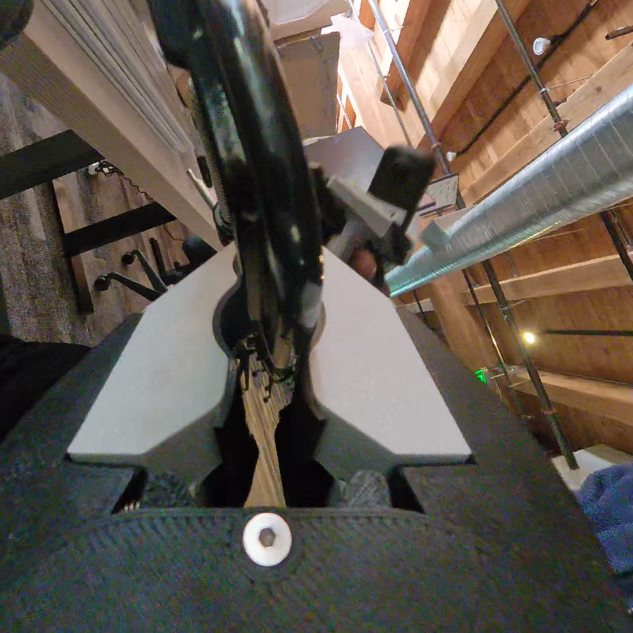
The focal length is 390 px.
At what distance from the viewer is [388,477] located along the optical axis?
0.069 meters

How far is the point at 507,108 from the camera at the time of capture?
4155mm

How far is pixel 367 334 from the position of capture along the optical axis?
3.56 inches

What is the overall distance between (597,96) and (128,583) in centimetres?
368.0

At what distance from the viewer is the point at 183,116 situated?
0.487 metres

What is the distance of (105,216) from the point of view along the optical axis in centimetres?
181.3

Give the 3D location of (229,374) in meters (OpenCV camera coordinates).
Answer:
(-0.018, 0.011, 0.078)

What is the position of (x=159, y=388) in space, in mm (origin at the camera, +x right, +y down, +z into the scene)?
(-31, 13, 74)

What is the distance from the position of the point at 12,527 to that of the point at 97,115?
31.6cm

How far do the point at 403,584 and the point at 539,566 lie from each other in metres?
0.020

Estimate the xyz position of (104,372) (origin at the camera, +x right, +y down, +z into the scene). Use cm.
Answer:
(-4.3, 1.1, 7.5)

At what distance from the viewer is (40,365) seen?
0.377m

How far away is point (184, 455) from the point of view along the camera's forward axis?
6.9 centimetres

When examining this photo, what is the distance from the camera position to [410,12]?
4575 mm

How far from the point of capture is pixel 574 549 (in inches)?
2.45
